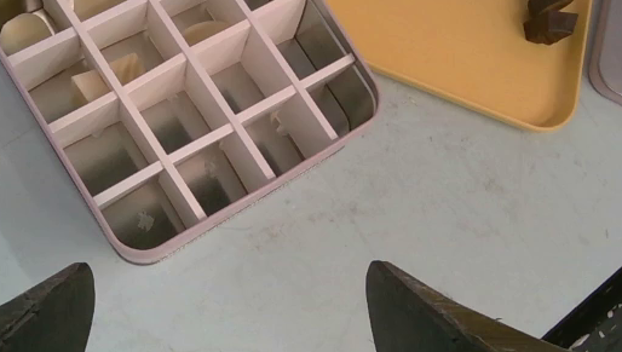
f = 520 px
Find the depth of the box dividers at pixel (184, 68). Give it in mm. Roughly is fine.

306 mm.

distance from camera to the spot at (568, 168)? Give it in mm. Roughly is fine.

The spot at (568, 168) sits about 429 mm away.

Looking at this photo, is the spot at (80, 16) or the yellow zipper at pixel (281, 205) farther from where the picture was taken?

I can't spot any yellow zipper.

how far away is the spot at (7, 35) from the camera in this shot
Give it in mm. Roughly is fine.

294 mm.

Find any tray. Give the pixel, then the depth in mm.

(436, 27), 423 mm

